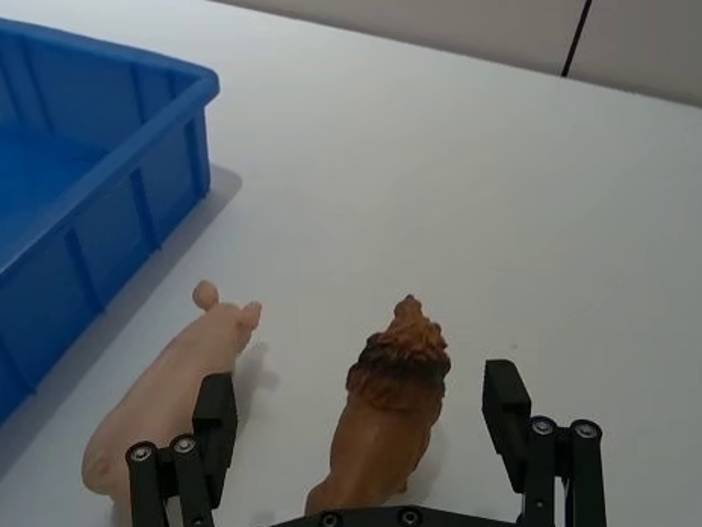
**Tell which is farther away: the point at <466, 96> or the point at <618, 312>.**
The point at <466, 96>

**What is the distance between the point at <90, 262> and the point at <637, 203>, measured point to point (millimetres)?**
Approx. 308 millimeters

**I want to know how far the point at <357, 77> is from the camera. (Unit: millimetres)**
Approx. 453 millimeters

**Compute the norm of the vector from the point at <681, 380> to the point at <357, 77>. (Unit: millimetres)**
Approx. 302 millimeters

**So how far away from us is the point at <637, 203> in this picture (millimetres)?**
Approx. 362 millimeters

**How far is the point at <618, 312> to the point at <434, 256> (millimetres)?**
Approx. 97 millimeters

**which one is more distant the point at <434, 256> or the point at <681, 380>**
The point at <434, 256>

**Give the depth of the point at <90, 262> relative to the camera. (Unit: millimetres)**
Approx. 256 millimeters

